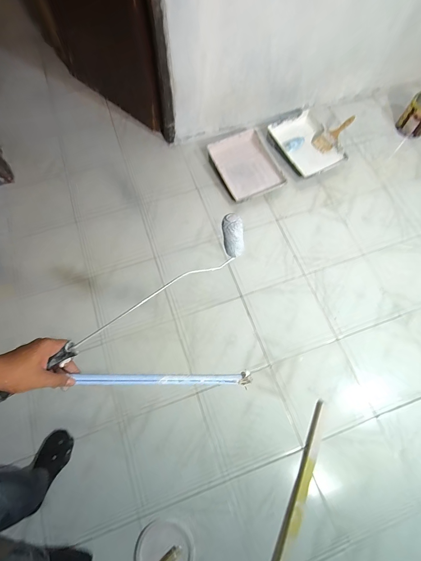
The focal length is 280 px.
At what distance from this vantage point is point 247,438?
103.5 cm

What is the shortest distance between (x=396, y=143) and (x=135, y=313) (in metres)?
1.826

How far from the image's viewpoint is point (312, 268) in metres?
1.323

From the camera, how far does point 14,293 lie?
131.2cm

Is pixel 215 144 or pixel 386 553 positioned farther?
pixel 215 144

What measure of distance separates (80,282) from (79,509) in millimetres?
844

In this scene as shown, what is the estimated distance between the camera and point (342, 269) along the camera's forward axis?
1.321 meters

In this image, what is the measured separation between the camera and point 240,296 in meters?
1.245

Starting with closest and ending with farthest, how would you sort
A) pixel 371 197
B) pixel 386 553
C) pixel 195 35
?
pixel 386 553, pixel 195 35, pixel 371 197

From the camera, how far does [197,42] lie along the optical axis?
131.4 centimetres

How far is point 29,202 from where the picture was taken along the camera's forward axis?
1480mm

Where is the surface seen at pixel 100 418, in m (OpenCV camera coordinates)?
(-0.416, 0.520, 1.066)

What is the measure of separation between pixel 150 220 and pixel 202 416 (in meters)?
0.932

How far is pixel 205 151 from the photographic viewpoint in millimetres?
1509

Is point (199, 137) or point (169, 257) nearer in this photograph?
point (169, 257)

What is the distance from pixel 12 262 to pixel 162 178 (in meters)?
0.863

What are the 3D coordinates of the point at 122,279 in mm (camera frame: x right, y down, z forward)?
(-401, -5, 1284)

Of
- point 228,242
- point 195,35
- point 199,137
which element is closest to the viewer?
point 228,242

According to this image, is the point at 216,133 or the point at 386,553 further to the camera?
the point at 216,133

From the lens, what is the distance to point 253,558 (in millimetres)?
916

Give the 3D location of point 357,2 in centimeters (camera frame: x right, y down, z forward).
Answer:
(74.4, -140.8, 142.8)

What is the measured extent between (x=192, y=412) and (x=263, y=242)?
817 millimetres

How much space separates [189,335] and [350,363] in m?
0.703
